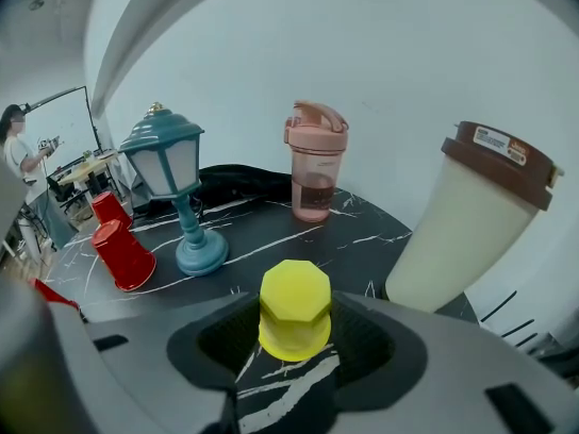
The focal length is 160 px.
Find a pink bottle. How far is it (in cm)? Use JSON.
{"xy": [316, 133], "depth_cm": 19.7}
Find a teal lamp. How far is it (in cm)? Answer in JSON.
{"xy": [162, 145], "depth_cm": 9.6}
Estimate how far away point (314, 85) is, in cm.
29.9
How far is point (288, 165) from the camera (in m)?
0.439
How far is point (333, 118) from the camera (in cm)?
19.5
